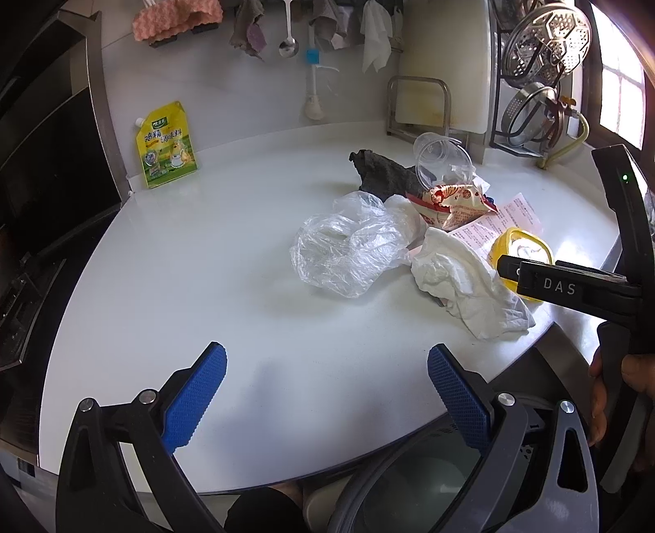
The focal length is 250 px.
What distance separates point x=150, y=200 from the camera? It's 37.8 centimetres away.
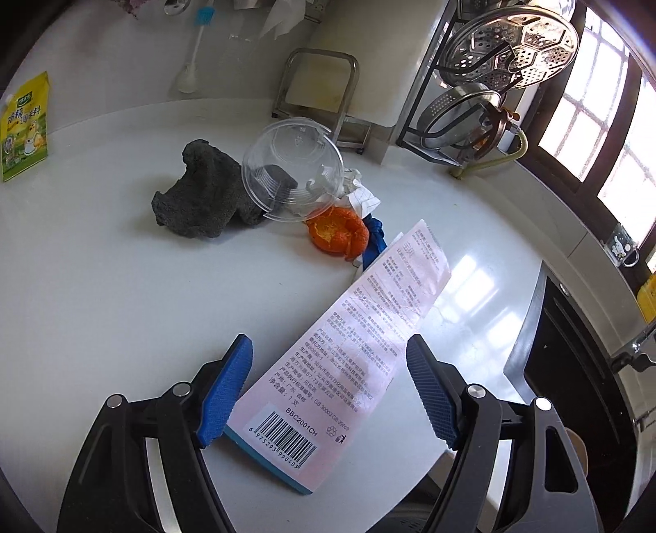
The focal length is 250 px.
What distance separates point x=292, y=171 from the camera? It's 15.6 centimetres away.
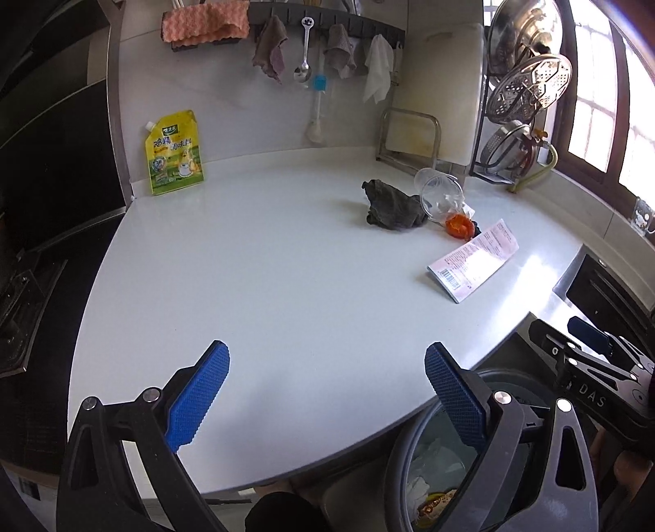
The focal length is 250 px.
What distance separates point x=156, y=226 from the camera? It's 33.3 centimetres away.
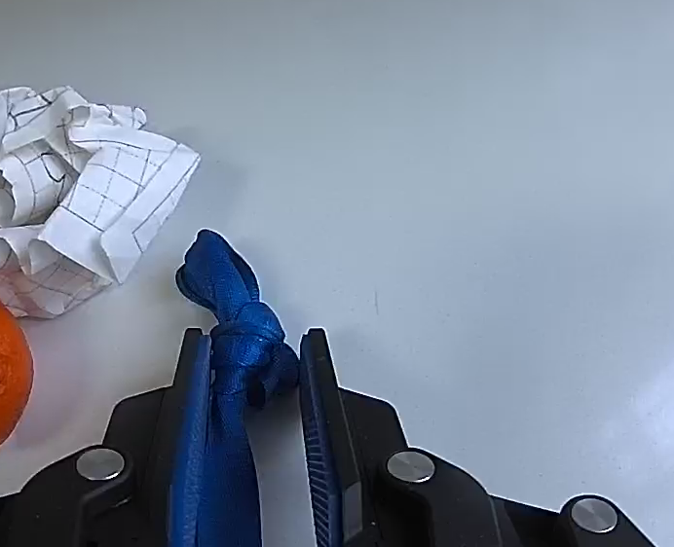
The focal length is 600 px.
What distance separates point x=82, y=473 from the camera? It's 7.3 centimetres away.
